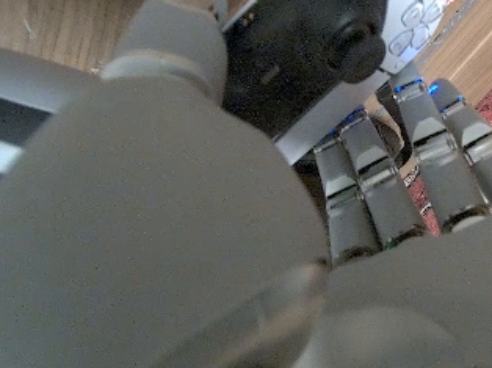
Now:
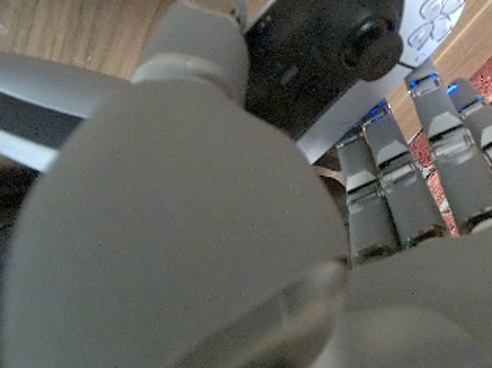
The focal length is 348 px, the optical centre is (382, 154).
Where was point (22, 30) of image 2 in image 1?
[50, 34]
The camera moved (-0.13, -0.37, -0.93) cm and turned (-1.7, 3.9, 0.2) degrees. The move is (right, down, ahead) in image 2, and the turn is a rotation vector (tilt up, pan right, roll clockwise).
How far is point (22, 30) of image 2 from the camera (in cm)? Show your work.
Match in image 1: (50, 34)
Lens distortion: small, but non-square pixels can throw off triangulation
Depth by eye ≈ 16.2 cm
